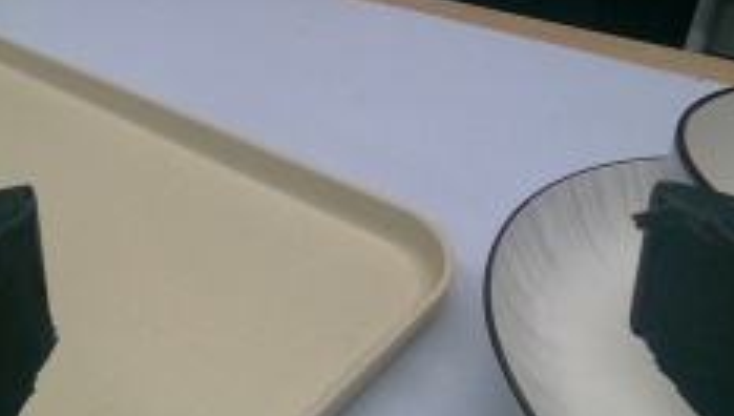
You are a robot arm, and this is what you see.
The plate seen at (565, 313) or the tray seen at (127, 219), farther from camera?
tray
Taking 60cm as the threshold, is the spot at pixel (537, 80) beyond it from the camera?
Nope
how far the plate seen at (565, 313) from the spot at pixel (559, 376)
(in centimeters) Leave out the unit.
2.4
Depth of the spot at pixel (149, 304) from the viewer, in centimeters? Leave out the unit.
21.0
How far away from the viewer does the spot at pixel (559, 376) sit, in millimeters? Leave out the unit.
189
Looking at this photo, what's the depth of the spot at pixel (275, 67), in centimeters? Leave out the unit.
37.8
